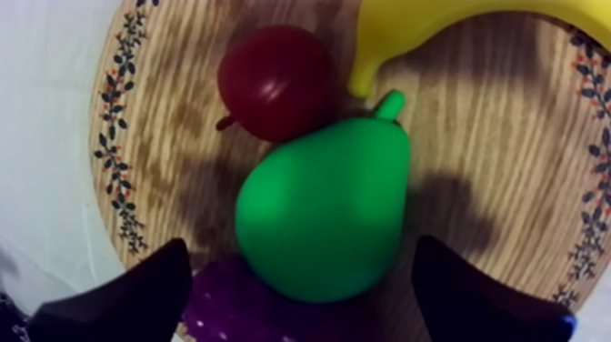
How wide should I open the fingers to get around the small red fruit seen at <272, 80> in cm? 4.9
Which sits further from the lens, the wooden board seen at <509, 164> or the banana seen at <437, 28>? wooden board
